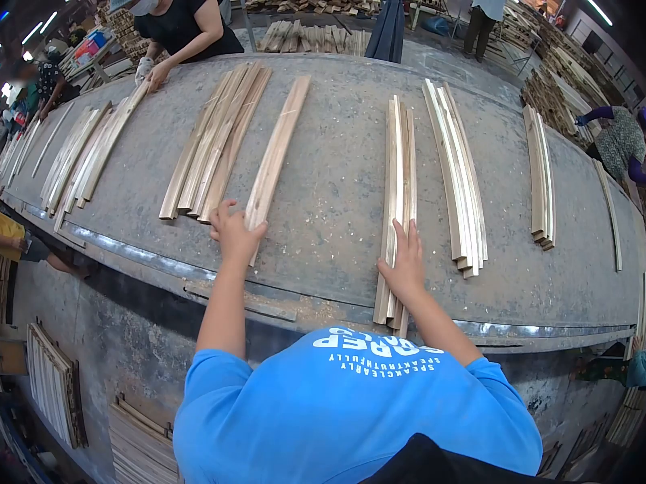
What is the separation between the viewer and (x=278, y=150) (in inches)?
22.45

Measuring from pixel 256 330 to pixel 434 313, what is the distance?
1.13 meters

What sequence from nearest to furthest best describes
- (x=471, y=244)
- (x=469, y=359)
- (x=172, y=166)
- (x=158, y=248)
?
(x=469, y=359) → (x=471, y=244) → (x=158, y=248) → (x=172, y=166)

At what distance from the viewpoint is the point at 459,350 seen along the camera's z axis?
0.35m

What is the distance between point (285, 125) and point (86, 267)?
6.439 feet

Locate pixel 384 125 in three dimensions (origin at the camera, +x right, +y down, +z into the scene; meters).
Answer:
(0.180, -0.333, 0.641)

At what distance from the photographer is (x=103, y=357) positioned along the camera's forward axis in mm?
1191

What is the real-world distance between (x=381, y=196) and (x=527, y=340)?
60.3cm

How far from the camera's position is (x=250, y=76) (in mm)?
676

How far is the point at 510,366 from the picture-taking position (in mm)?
1235

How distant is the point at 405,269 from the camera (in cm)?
44.9

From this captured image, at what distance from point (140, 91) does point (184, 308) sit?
119.6 cm

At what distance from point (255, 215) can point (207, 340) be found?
28.1 cm

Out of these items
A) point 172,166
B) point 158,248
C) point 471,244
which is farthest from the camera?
point 172,166

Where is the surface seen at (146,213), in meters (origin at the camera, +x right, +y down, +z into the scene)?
(-0.514, -0.083, 0.591)

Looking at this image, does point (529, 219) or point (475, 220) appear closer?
point (475, 220)

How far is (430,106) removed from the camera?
2.104ft

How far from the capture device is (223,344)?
373mm

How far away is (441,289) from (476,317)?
0.13 metres

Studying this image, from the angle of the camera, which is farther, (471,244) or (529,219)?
(529,219)

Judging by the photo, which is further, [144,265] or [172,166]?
[172,166]

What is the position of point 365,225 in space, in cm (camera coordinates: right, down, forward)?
(9.7, -3.8, 56.6)

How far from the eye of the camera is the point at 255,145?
0.63m
